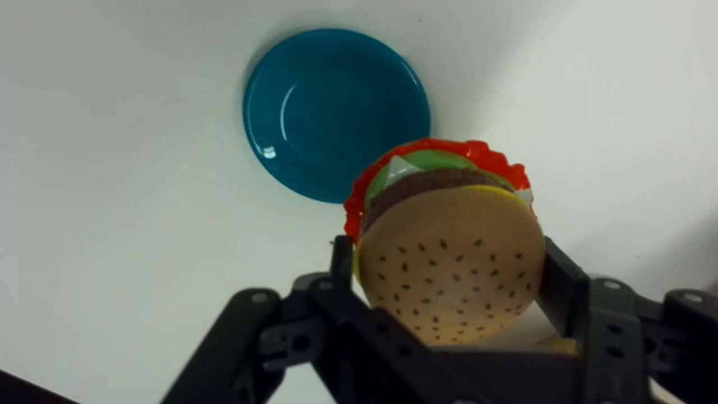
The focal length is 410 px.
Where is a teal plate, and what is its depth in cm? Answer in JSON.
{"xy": [330, 112], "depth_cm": 22.0}
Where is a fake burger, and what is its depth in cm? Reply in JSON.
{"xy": [454, 224], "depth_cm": 12.9}
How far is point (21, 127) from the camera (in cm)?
24.7
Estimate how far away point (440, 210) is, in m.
0.13
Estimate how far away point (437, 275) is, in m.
0.13
